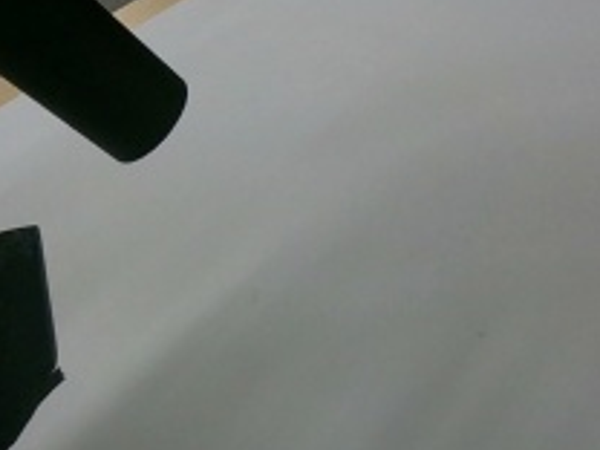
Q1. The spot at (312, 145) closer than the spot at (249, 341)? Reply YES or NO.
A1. NO

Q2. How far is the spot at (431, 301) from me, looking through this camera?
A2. Along the camera's viewing axis, the spot at (431, 301) is 243 mm out.

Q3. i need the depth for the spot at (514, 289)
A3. The range from the camera to the spot at (514, 289) is 241 mm.

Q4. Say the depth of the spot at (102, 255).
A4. The camera sees the spot at (102, 255) at a depth of 294 mm.

